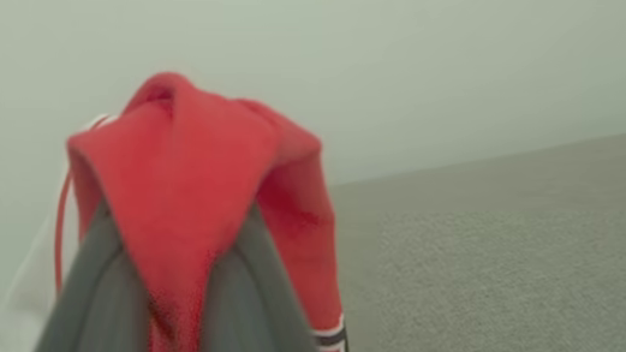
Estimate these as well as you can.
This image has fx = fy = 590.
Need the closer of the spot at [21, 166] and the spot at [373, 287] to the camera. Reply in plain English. Checking the spot at [21, 166] against the spot at [373, 287], the one with less depth is the spot at [373, 287].
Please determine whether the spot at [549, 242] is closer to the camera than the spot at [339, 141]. yes
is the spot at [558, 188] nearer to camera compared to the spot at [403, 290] no
